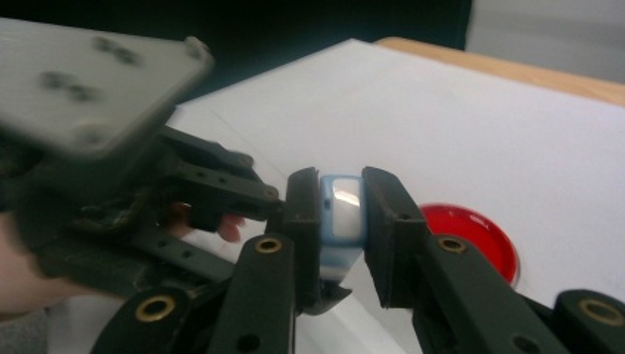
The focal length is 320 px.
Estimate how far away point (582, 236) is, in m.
0.21
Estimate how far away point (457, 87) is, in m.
0.38
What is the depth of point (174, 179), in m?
0.14
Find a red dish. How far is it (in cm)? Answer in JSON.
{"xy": [454, 220], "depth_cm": 21.4}
